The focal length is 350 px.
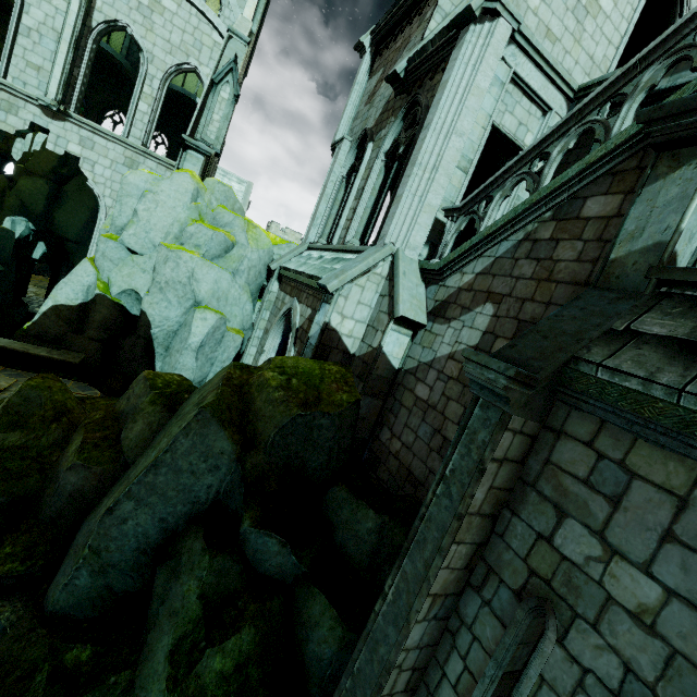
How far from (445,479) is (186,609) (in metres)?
3.67

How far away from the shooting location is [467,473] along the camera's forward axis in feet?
12.2

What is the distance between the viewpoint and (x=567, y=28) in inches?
330

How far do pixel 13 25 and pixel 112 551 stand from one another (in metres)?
21.1

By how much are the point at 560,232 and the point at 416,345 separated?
11.0 feet

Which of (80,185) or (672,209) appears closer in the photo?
(672,209)

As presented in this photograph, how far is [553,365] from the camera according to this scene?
3.41 metres

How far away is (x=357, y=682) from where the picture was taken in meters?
4.21

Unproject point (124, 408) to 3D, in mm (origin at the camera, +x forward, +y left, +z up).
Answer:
(7000, 4495, -1214)

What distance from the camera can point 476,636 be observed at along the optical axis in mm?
3703

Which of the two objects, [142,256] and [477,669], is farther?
[142,256]

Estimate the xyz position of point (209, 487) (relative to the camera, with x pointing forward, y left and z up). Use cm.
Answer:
(514, 205, -205)

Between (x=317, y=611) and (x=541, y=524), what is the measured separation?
3.43 metres

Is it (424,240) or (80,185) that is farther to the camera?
(80,185)

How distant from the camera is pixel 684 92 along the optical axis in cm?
421

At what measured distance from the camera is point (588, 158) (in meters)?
5.07

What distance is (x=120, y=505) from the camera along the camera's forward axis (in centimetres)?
494

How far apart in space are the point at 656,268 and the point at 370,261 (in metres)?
5.10

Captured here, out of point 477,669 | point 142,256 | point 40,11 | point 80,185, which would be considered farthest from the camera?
point 80,185

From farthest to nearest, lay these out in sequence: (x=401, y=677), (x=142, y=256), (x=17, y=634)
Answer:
(x=142, y=256)
(x=17, y=634)
(x=401, y=677)

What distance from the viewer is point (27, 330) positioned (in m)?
12.3

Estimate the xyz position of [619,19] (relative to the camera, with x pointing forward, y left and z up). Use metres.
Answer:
(8.86, -6.88, 8.37)

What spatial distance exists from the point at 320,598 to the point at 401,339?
4.90 metres
